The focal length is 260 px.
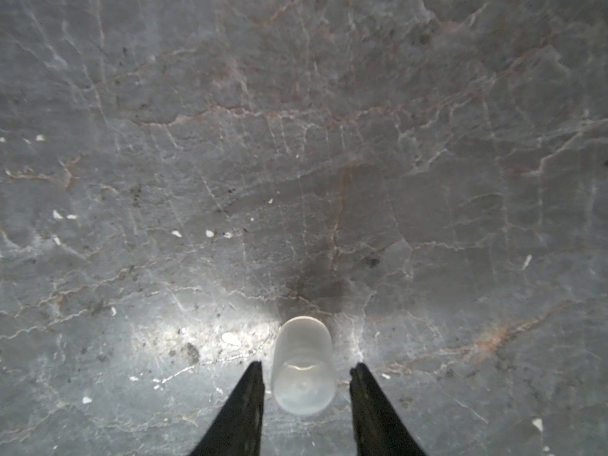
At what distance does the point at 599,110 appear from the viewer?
0.316ft

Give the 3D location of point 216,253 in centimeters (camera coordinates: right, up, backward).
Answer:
(-3.7, -1.0, -10.9)

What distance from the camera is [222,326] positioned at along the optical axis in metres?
0.116

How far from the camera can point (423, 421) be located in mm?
128

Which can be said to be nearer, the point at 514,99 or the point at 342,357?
the point at 514,99

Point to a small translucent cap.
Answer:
(301, 343)

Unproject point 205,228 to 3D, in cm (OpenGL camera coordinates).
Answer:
(-4.1, 0.0, -10.6)

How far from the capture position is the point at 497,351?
0.119m

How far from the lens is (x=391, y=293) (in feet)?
0.369

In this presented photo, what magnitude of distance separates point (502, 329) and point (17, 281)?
0.216 metres

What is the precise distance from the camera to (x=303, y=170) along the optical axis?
0.332 feet

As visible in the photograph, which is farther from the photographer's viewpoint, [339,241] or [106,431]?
[106,431]

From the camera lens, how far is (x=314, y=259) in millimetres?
109

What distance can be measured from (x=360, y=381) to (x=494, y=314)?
0.252 ft

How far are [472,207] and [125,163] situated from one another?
0.459 feet

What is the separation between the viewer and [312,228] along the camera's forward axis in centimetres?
10.6

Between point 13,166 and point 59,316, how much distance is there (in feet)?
0.201
